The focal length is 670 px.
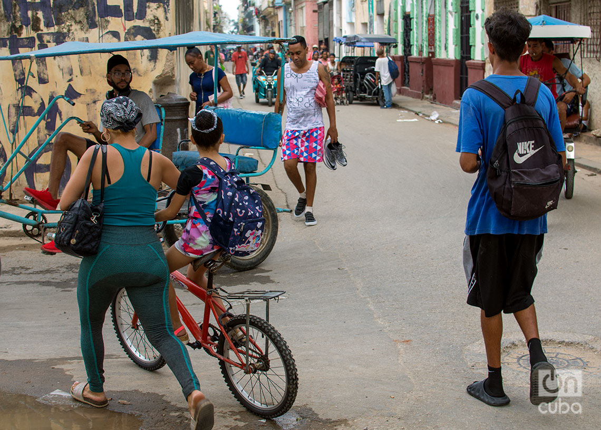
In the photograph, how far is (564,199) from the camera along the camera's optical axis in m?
8.09

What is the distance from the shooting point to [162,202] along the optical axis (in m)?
5.79

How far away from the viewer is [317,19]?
48125mm

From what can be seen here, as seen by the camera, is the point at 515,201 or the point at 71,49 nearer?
the point at 515,201

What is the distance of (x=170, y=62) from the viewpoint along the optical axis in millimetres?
8742

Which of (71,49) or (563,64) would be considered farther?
(563,64)

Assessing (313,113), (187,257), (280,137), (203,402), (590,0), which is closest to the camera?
(203,402)

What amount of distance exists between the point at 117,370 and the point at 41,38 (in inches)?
236

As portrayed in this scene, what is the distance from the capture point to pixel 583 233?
6.69 metres

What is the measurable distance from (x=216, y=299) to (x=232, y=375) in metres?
0.41

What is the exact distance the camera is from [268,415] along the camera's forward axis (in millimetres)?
3373

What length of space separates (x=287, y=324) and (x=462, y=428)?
1.73 m

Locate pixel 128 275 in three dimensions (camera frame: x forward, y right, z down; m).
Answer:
(3.15, -0.80, 0.28)

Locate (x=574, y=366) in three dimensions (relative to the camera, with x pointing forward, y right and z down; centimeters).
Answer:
(390, 159, 88)

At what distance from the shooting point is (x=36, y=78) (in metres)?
8.60

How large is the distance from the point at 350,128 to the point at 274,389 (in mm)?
12665

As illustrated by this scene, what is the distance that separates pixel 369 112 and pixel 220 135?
16.2m

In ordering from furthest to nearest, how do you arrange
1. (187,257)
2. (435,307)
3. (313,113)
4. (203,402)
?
1. (313,113)
2. (435,307)
3. (187,257)
4. (203,402)

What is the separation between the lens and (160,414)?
3430mm

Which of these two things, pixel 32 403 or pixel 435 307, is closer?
pixel 32 403

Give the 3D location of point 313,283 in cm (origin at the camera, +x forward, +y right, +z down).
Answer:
(561, 11, 57)

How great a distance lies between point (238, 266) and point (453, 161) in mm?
6064

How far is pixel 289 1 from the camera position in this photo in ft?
194
